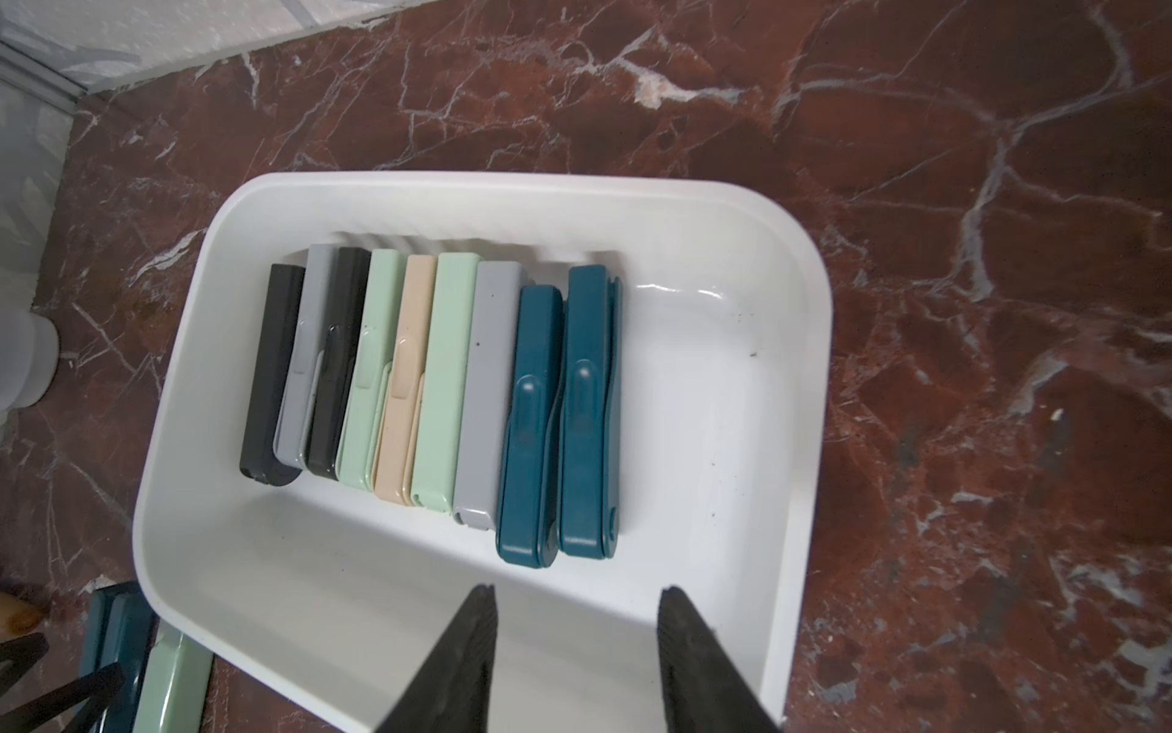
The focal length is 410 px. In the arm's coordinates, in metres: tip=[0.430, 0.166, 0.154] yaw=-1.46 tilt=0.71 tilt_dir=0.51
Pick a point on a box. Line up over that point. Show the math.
Box: at (507, 182)
Where the gripper would land: (654, 515)
Offset right in the image: about -0.055 m
Offset up in the image: about 0.150 m
Image right, in the arm's axes = (cos(yaw), sin(yaw)) = (cos(-1.46), sin(-1.46)) = (0.111, -0.994)
Image up, in the arm's axes = (-sin(yaw), cos(yaw)) = (0.994, 0.111)
Move = offset right * image right + offset up * image up = -0.055 * (0.111, -0.994) + 0.150 * (0.994, 0.111) = (0.143, 0.071) m
New position = tip + move = (0.430, 0.166) + (0.143, 0.071) = (0.573, 0.237) m
Length of the move = sqrt(0.143^2 + 0.071^2) = 0.160 m
Already lined up (within 0.02 m)? 0.160 >= 0.02, so no
